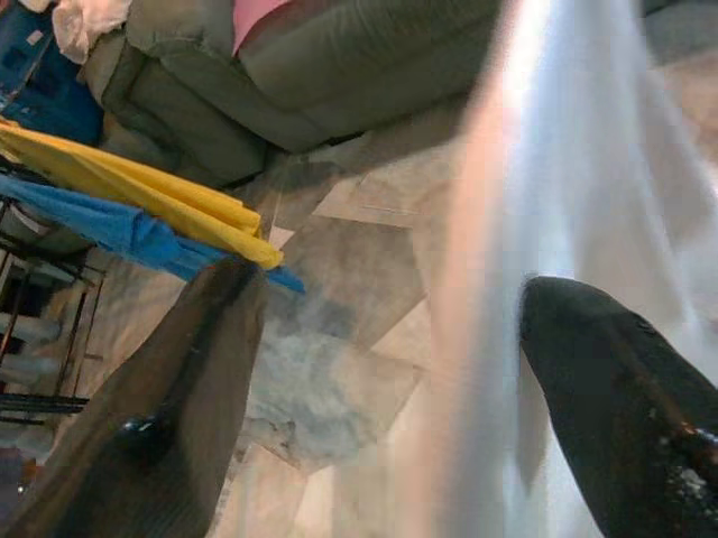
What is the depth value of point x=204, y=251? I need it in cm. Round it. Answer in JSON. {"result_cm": 81}
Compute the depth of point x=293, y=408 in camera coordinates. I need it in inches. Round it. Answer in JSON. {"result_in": 43}
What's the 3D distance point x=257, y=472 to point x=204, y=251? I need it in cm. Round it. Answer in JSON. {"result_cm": 58}
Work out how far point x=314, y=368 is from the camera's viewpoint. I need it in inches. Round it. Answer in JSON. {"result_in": 43}
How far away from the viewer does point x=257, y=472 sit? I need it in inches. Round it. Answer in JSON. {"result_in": 42}
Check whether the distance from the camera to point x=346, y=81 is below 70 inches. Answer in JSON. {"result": true}
